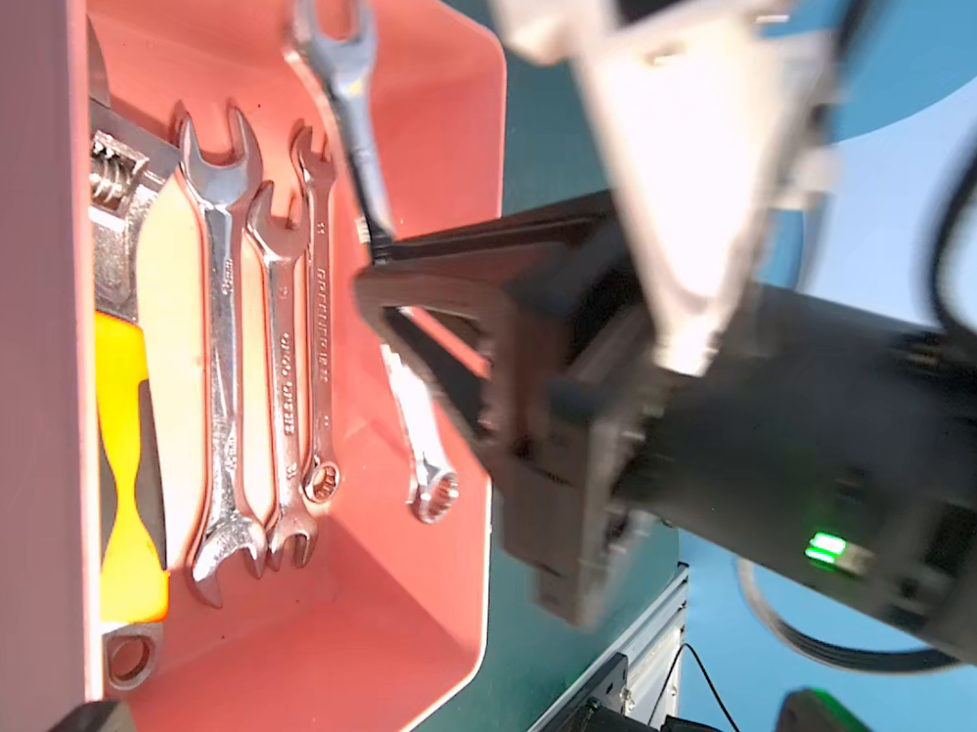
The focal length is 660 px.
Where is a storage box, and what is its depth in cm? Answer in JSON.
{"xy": [298, 675], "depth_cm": 24.4}
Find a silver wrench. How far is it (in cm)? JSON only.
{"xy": [337, 64], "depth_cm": 18.2}
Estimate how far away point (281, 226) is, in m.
0.262
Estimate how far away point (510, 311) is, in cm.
14.4
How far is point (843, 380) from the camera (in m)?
0.125
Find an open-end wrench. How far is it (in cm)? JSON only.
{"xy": [279, 239], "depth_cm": 26.1}
